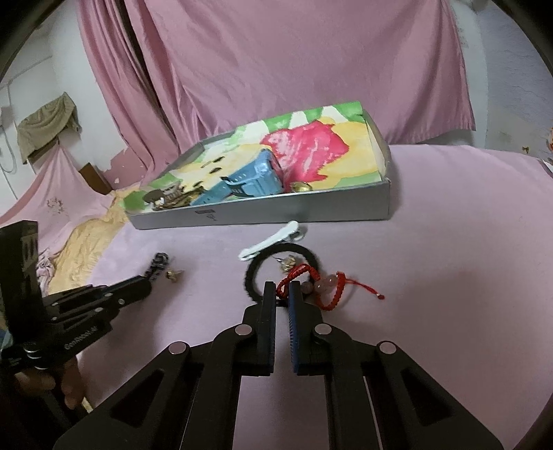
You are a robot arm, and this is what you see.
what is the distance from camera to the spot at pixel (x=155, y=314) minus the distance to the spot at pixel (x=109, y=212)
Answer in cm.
-132.9 cm.
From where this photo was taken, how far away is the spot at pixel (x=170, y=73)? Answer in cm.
77.6 cm.
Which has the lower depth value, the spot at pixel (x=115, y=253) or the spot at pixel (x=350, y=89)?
The spot at pixel (x=115, y=253).
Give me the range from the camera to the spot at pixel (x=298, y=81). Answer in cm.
75.3 cm.
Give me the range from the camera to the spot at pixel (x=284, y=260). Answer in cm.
15.5 cm.
